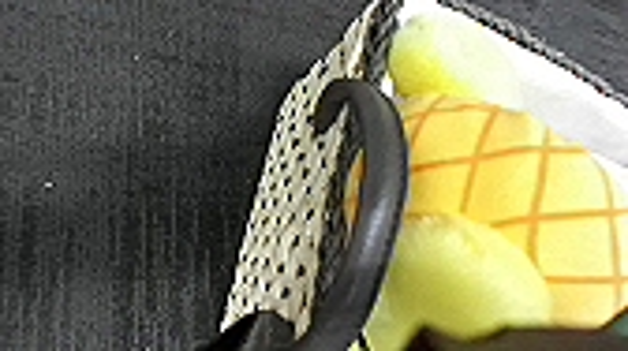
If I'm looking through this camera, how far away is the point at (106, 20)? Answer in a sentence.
Its depth is about 279 mm.
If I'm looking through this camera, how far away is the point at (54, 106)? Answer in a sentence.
Its depth is about 255 mm.
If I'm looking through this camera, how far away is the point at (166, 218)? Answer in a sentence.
Its depth is about 276 mm.
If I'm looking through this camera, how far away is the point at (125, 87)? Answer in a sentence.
Its depth is about 278 mm.
